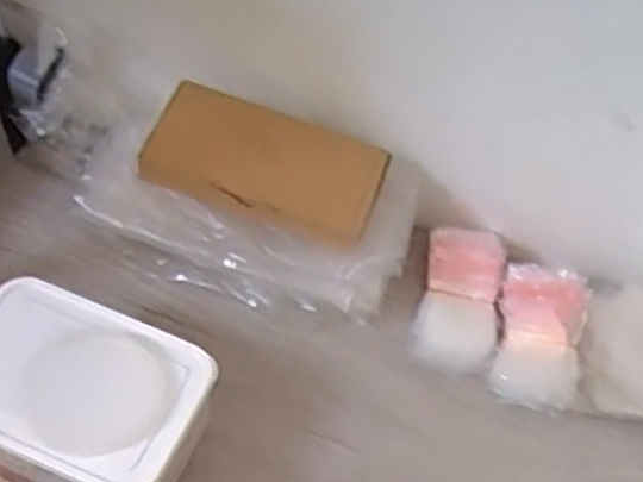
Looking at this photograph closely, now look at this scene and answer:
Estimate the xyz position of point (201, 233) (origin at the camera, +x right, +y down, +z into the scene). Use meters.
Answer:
(-0.105, -0.006, 0.728)

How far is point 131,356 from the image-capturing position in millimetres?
625

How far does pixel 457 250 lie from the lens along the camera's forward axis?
777mm

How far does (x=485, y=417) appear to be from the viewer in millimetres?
718

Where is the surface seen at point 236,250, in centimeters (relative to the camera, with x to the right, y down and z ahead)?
(-7.5, 0.8, 73.2)

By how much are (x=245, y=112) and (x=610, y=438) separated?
16.30 inches

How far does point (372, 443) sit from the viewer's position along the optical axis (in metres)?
0.70

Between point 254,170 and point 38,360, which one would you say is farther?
point 254,170

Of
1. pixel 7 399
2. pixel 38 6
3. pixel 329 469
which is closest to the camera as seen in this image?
pixel 7 399

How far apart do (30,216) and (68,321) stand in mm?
211

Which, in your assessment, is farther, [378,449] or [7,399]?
[378,449]

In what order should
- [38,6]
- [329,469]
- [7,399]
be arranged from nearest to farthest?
[7,399]
[329,469]
[38,6]

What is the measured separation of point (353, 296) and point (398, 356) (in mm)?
71

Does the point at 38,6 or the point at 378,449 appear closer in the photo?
the point at 378,449

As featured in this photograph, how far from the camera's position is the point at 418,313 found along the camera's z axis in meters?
0.77

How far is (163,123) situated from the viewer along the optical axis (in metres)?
0.72

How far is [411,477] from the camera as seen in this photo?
684mm

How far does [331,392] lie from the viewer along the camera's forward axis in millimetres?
729

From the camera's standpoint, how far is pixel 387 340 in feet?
2.46

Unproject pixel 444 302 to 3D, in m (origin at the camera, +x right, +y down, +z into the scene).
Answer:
(0.115, 0.058, 0.775)

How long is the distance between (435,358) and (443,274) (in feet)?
0.27

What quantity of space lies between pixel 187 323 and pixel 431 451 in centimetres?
24.4

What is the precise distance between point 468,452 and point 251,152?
1.019 ft
